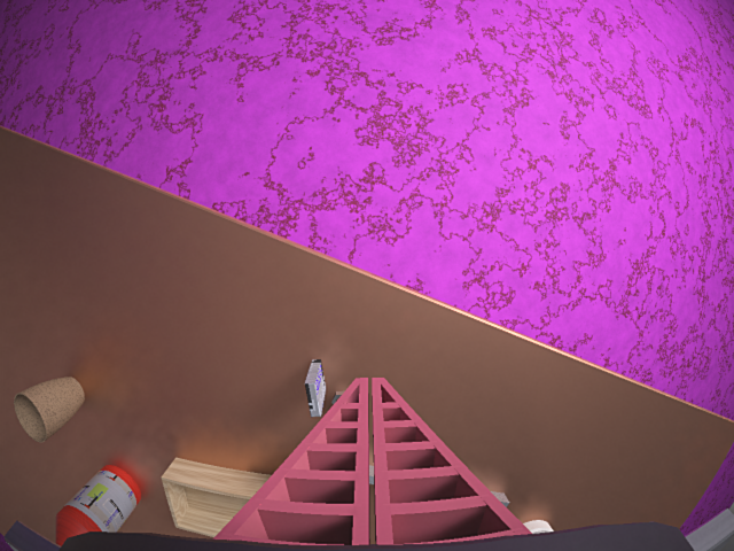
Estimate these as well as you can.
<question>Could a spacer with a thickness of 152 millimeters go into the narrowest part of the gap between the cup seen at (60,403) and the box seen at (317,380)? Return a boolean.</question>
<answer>True</answer>
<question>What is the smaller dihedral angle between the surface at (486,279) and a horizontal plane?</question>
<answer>0°</answer>
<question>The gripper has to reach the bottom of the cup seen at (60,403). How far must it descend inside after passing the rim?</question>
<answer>84 millimeters</answer>
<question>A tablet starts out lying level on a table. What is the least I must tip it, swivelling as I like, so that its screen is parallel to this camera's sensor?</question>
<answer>6°</answer>
